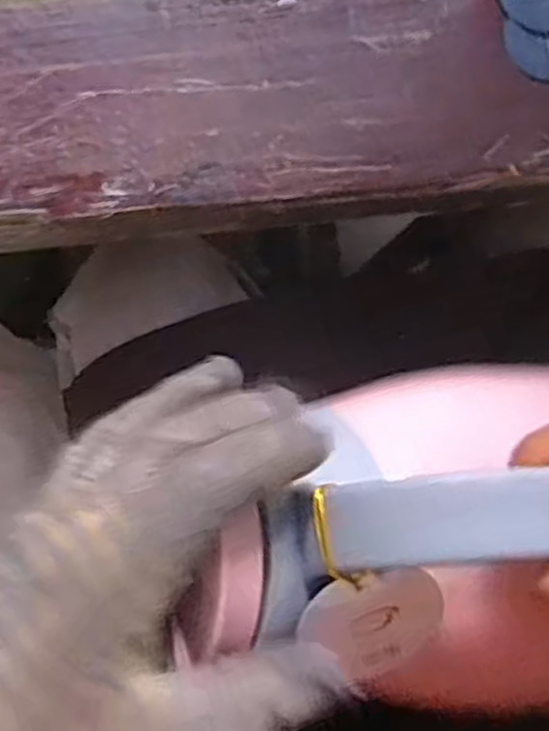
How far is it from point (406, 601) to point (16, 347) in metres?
0.471

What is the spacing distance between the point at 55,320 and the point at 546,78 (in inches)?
13.50

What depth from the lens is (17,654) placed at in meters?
0.212

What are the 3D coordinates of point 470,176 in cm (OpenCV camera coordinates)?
(10.1, -9.8, 39.1)

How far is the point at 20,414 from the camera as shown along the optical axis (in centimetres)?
57.7

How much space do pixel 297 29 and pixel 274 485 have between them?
10.30 inches

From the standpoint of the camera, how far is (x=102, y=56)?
37.4 cm

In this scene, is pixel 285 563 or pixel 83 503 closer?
pixel 83 503

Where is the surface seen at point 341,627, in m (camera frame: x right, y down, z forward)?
(0.021, 0.081, 0.260)

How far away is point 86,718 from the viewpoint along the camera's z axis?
0.685ft

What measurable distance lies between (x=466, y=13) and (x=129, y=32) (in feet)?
0.590

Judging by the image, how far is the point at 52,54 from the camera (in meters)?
0.372

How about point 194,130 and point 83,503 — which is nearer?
point 83,503

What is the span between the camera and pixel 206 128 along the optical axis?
1.239 ft

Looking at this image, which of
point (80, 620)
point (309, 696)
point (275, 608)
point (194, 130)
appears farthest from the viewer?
point (194, 130)

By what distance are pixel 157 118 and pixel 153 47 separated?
0.129ft

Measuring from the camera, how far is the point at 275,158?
0.378m

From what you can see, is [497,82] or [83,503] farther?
[497,82]

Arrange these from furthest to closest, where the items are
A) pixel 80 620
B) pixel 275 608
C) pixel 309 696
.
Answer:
pixel 275 608 → pixel 309 696 → pixel 80 620

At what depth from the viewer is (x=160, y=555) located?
216 mm

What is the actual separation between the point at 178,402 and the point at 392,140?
197 mm

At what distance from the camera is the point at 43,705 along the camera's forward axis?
208 mm

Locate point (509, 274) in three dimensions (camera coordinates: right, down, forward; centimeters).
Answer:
(16.8, -6.7, 55.7)
